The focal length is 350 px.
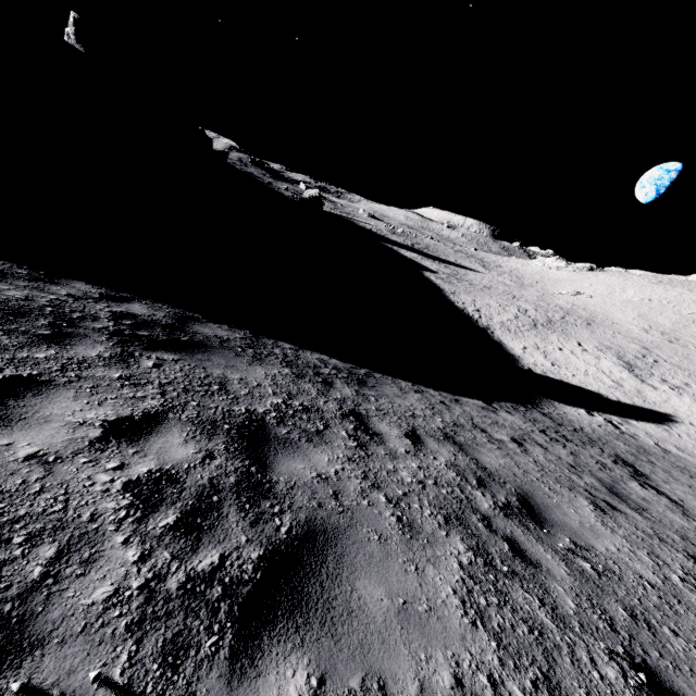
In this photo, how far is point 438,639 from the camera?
7.57 ft

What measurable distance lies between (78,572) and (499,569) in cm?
337

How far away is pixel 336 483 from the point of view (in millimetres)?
3592

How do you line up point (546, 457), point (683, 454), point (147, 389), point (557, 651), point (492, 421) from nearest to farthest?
point (557, 651) < point (147, 389) < point (546, 457) < point (492, 421) < point (683, 454)

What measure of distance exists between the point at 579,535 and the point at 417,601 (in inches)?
141

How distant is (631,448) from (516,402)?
4479 mm

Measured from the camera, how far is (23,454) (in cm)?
242

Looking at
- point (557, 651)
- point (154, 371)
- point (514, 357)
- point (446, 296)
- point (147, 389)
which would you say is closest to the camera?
point (557, 651)

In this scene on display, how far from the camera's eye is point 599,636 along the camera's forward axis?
2990mm

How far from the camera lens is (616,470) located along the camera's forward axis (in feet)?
31.8

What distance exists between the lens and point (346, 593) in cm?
236

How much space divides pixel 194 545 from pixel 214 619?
50cm

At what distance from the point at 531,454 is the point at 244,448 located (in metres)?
7.11

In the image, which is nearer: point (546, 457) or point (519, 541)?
point (519, 541)

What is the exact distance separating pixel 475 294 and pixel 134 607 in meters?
45.3

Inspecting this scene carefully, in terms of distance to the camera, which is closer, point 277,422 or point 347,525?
point 347,525

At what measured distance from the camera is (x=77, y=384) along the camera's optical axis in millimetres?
3436

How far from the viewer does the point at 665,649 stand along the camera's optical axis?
319 cm

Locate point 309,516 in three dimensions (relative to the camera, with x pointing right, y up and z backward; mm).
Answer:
(-327, -1424, -2949)

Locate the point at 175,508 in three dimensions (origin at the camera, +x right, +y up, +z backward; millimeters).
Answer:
(-1228, -1142, -2479)

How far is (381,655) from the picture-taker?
6.73 ft

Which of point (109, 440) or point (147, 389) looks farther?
point (147, 389)

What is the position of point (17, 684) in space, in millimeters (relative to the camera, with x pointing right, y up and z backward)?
(-1279, -1304, -1349)
